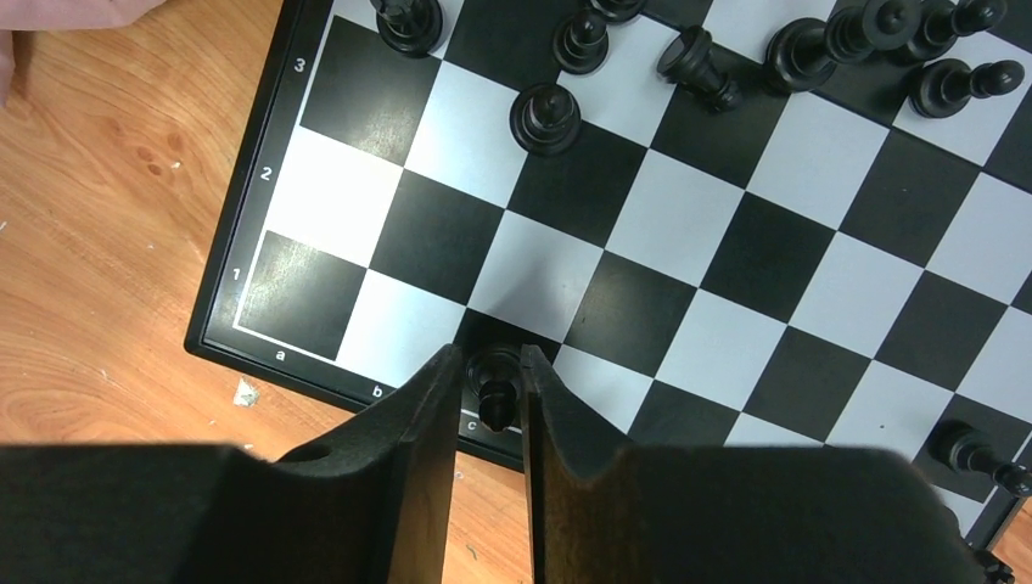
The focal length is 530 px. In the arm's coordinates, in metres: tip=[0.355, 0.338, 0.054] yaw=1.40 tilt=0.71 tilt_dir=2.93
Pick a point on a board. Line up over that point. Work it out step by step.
Board: pixel (753, 264)
Going straight down, the gripper lands at: (490, 351)
Gap right in the picture ≈ 0.080 m
Gap up in the picture ≈ 0.025 m
Picture right, in the arm's axes = (cos(yaw), sin(yaw)) = (cos(1.40), sin(1.40)) = (0.170, 0.985)
Picture up, in the arm's axes = (-sin(yaw), cos(yaw)) = (-0.985, 0.170)
Move = gap right * picture right + gap up * picture up = 0.080 * (0.170, 0.985) + 0.025 * (-0.985, 0.170) = (-0.011, 0.083) m
Target = tip + move = (0.355, 0.338) + (-0.011, 0.083) = (0.344, 0.421) m
Length of the move = sqrt((-0.011)^2 + 0.083^2) = 0.084 m
Lined up to begin with (within 0.02 m)? 0.084 >= 0.02, so no
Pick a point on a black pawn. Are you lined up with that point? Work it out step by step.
Black pawn: pixel (685, 67)
Going straight down, the gripper lands at: (490, 351)
Gap right in the picture ≈ 0.051 m
Gap up in the picture ≈ 0.078 m
Picture right, in the arm's axes = (cos(yaw), sin(yaw)) = (cos(1.40), sin(1.40)) = (0.170, 0.985)
Picture up, in the arm's axes = (-sin(yaw), cos(yaw)) = (-0.985, 0.170)
Move = gap right * picture right + gap up * picture up = 0.051 * (0.170, 0.985) + 0.078 * (-0.985, 0.170) = (-0.068, 0.063) m
Target = tip + move = (0.355, 0.338) + (-0.068, 0.063) = (0.287, 0.401) m
Length of the move = sqrt((-0.068)^2 + 0.063^2) = 0.093 m
Lined up (within 0.02 m)? 0.093 >= 0.02, so no
